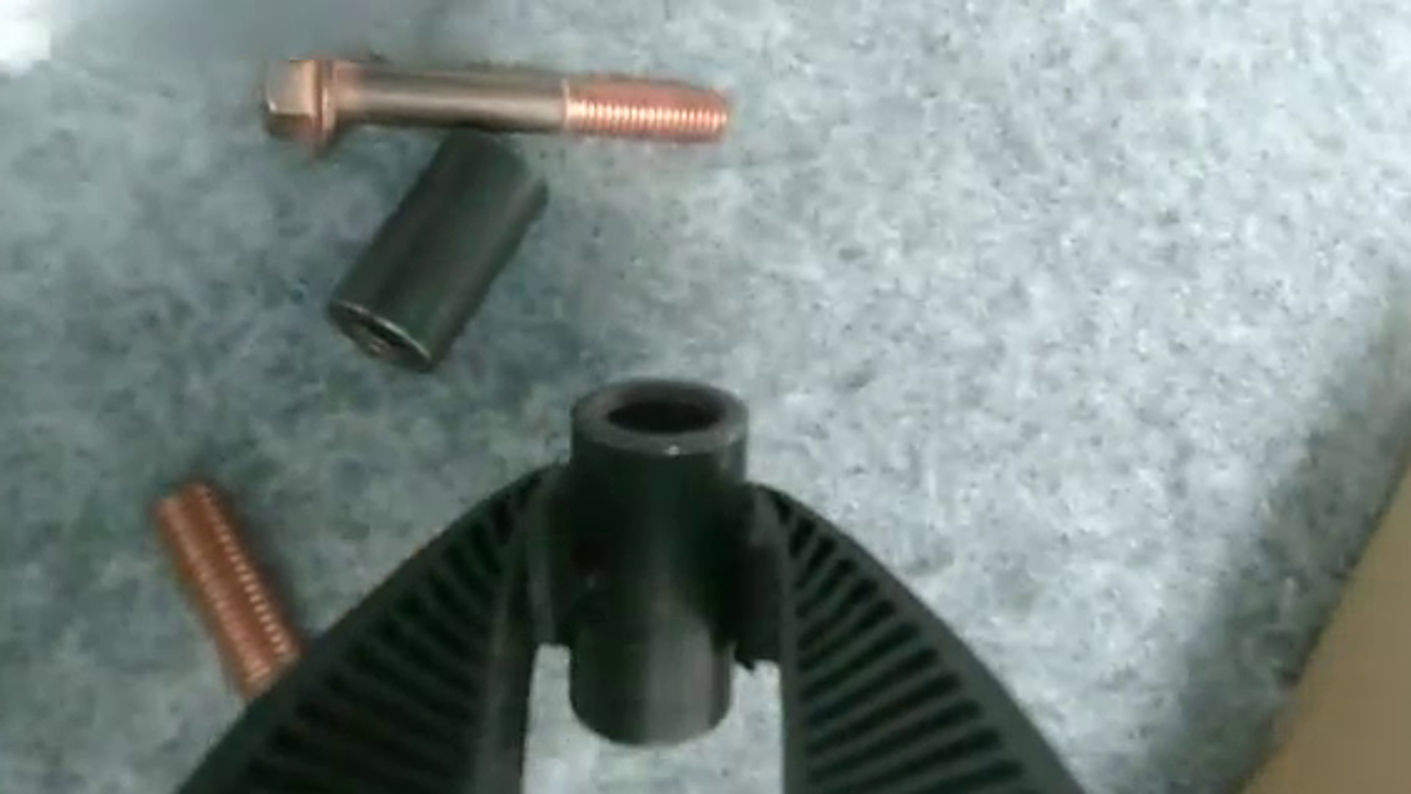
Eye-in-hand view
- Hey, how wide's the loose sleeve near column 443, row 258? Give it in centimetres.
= 1.8
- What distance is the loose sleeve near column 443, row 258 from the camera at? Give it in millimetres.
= 162
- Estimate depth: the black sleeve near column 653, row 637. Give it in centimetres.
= 11.8
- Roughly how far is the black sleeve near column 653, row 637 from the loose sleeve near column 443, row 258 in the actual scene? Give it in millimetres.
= 69
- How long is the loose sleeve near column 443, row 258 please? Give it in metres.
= 0.038
